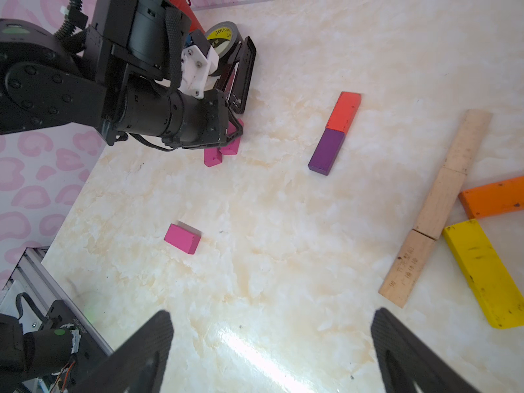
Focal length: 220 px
Which of the orange block seen at <341, 119> and the yellow block seen at <498, 295> is the more distant one from the gripper's fingertips? Format: JSON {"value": "orange block"}
When the pink block seen at <179, 238> is moved to the orange block seen at <341, 119>, does it go right or left in the photo? Format: JSON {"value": "right"}
With the pink block seen at <179, 238> as the destination, does the yellow block seen at <498, 295> travel closer to the camera or farther from the camera? Format: JSON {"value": "farther"}
The pink block seen at <179, 238> doesn't move. Which direction in the frame, up or down, does the orange block seen at <341, 119> have to travel to reach it? Format: JSON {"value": "down"}
